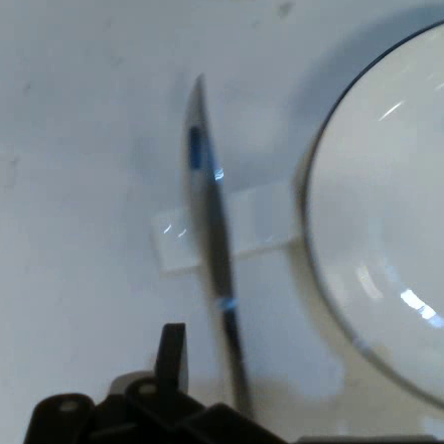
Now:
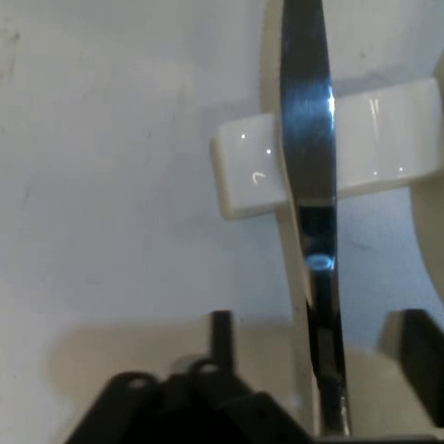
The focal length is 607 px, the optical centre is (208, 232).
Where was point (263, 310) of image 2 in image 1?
[189, 340]
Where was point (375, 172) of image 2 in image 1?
[256, 242]
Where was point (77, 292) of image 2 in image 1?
[62, 334]
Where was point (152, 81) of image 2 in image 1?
[109, 186]
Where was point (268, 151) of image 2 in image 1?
[187, 231]
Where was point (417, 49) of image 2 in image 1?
[282, 158]
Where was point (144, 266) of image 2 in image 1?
[107, 314]
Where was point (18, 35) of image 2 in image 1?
[17, 159]
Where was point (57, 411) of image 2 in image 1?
hidden
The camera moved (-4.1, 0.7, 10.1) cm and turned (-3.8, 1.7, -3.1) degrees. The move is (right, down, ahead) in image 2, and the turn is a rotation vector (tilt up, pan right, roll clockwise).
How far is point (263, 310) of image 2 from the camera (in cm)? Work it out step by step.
Same point in image 1: (189, 340)
Lens distortion: small
Corrected for the turn = (189, 340) rotated by (3.8, -1.7, 3.1) degrees = (167, 297)
Disparity in x = 167 - 263 = -96 px
Pixels from centre = 167 - 208 = -41 px
Depth = (focal length · move right - pixels from centre · move ahead) / disparity = (607 · (-4.1) - (-41) · 10.1) / (-96) = (-2488.7 - (-414.1)) / (-96) = -2074.6 / (-96) = 21.6 cm
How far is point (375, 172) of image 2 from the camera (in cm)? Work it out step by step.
Same point in image 1: (256, 242)
Lens distortion: small
Corrected for the turn = (256, 242) rotated by (3.8, -1.7, 3.1) degrees = (238, 204)
Disparity in x = 238 - 375 = -137 px
Pixels from centre = 238 - 208 = 30 px
Depth = (focal length · move right - pixels from centre · move ahead) / disparity = (607 · (-4.1) - 30 · 10.1) / (-137) = (-2488.7 - 303) / (-137) = -2791.7 / (-137) = 20.4 cm
